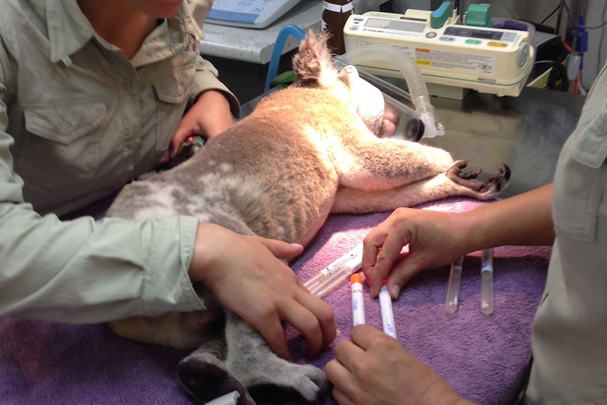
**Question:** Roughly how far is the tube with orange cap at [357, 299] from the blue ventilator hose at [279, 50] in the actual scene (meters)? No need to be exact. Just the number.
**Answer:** 0.6

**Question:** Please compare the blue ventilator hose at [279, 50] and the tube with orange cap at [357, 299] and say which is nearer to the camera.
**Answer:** tube with orange cap

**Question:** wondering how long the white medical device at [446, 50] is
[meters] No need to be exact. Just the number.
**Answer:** 0.3

